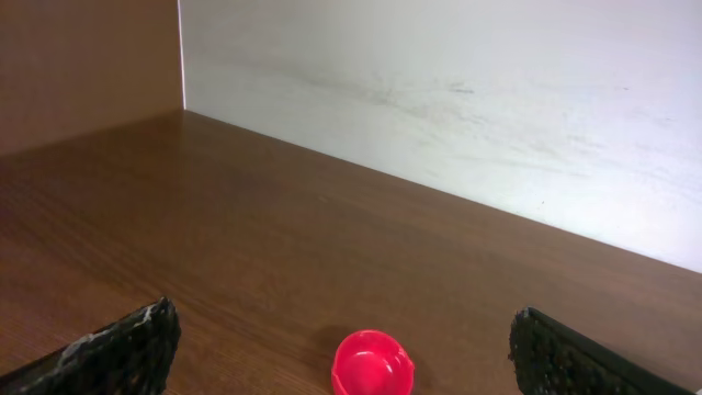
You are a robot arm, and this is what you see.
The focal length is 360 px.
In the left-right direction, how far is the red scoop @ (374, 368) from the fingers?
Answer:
18 mm right
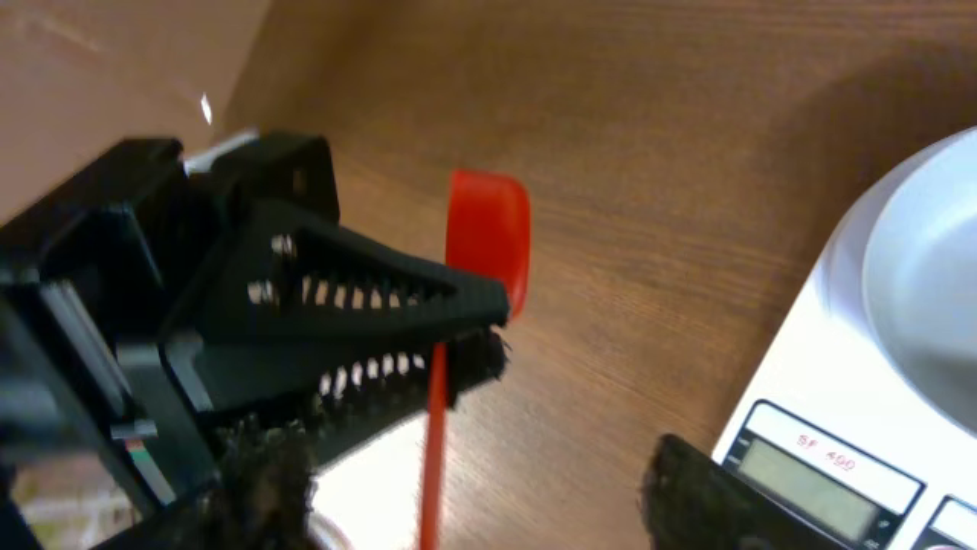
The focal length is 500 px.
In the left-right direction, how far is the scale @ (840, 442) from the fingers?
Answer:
160 mm right
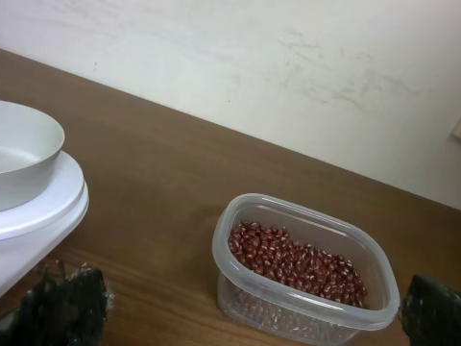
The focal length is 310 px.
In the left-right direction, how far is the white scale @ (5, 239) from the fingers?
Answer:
198 mm left
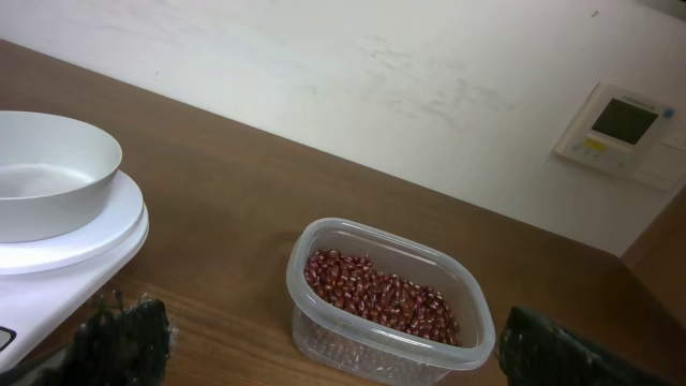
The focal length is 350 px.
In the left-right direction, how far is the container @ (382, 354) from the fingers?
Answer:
29 mm right
